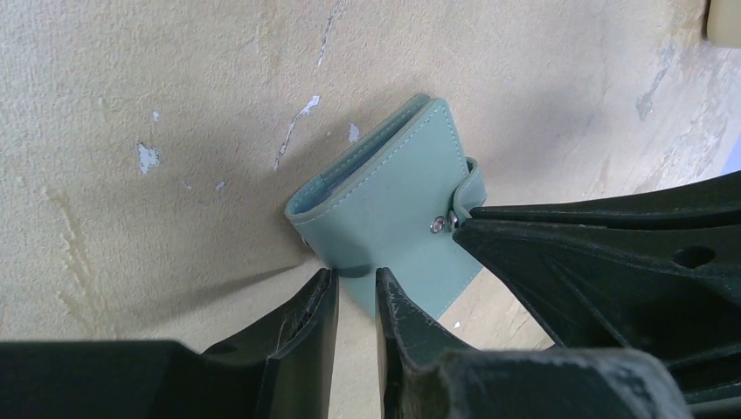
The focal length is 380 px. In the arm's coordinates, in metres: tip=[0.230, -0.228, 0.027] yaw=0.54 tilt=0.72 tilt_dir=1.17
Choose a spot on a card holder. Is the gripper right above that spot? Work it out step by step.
Card holder: at (377, 213)
Going straight down, the gripper lands at: (353, 273)
Offset right in the image ≈ 0.009 m
Offset up in the image ≈ 0.025 m
Image right, in the arm's axes = (cos(yaw), sin(yaw)) = (cos(0.54), sin(0.54)) = (0.858, 0.514)
Image up, in the arm's axes = (-sin(yaw), cos(yaw)) = (-0.514, 0.858)
Move = offset right × image right + offset up × image up = 0.009 × (0.858, 0.514) + 0.025 × (-0.514, 0.858) = (-0.005, 0.026) m
Goal = tip + move = (0.230, -0.228) + (-0.005, 0.026) = (0.225, -0.202) m
Distance to move = √((-0.005)² + 0.026²) = 0.026 m
Lined up (within 0.02 m)? 0.026 ≥ 0.02, so no
